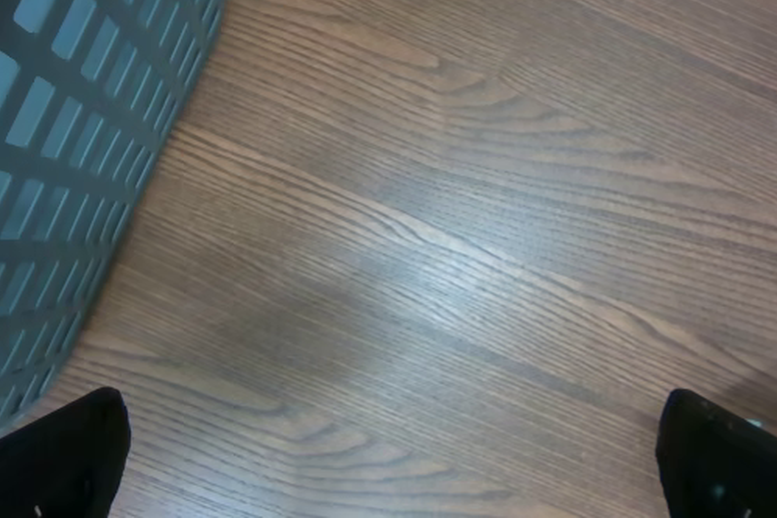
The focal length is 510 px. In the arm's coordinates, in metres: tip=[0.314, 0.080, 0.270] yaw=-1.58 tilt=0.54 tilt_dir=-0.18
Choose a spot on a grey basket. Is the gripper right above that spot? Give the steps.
Grey basket: at (49, 49)
Where the gripper would land: (345, 314)
Gap right in the picture ≈ -0.111 m
Gap up in the picture ≈ 0.106 m
Picture right, in the arm's axes = (cos(yaw), sin(yaw)) = (cos(-1.58), sin(-1.58)) = (-0.009, -1.000)
Picture up, in the arm's axes = (-sin(yaw), cos(yaw)) = (1.000, -0.009)
Move = gap right × picture right + gap up × picture up = -0.111 × (-0.009, -1.000) + 0.106 × (1.000, -0.009) = (0.107, 0.110) m
Goal = tip + move = (0.314, 0.080) + (0.107, 0.110) = (0.421, 0.190) m
Length of the move = √(0.107² + 0.110²) = 0.153 m
Lined up (within 0.02 m)? 0.153 ≥ 0.02, so no
